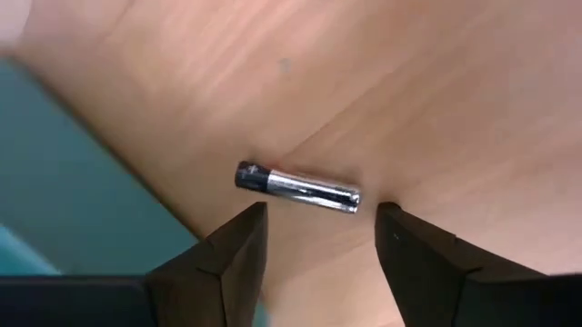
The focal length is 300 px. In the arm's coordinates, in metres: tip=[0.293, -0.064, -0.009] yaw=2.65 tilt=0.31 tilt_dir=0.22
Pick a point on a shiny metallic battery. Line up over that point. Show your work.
Shiny metallic battery: pixel (298, 187)
Going straight down, the gripper lands at: (321, 214)
Error right in the picture: about -0.007 m
Error up in the picture: about 0.015 m
Picture right, in the arm's axes = (cos(yaw), sin(yaw)) = (cos(2.65), sin(2.65)) = (-0.882, 0.472)
Picture up, in the arm's axes = (-sin(yaw), cos(yaw)) = (-0.472, -0.882)
Move = error right * picture right + error up * picture up = -0.007 * (-0.882, 0.472) + 0.015 * (-0.472, -0.882) = (-0.001, -0.017) m
Target = tip + move = (0.293, -0.064) + (-0.001, -0.017) = (0.292, -0.081) m
Distance to move = sqrt((-0.001)^2 + (-0.017)^2) = 0.017 m
Lined up before moving (within 0.02 m)? 0.017 < 0.02, so yes
